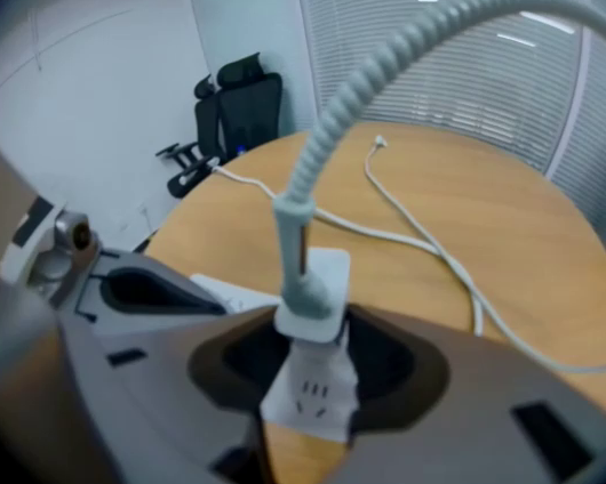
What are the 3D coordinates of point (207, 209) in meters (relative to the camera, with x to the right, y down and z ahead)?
(-0.187, -0.060, 0.312)

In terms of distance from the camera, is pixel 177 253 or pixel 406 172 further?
pixel 406 172

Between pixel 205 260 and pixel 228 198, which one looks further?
pixel 228 198

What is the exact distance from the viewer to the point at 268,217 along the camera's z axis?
0.258 metres

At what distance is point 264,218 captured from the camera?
0.259 meters

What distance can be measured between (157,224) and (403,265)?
213.8 centimetres

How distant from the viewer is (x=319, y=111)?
2.431 feet

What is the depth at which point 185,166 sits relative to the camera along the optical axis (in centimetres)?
143.9

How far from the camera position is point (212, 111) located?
1041mm

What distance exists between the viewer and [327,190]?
278mm

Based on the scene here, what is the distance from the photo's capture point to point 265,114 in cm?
81.7

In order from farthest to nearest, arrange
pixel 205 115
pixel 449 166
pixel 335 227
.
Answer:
pixel 205 115, pixel 449 166, pixel 335 227

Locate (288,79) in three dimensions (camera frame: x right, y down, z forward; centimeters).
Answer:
(-9.8, -88.8, 70.6)

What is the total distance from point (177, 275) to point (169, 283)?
1.4cm

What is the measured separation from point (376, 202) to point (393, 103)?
60.8 cm

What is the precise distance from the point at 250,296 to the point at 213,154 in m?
1.551

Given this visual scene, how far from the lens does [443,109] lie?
0.389 meters

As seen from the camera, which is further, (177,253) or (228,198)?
(228,198)

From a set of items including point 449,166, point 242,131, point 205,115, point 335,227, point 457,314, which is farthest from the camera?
point 205,115

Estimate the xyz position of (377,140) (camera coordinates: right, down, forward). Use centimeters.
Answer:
(18.2, -24.6, 35.3)

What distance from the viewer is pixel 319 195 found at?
0.271 metres

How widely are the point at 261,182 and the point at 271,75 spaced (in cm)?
83.8

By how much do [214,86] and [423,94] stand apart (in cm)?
150.6
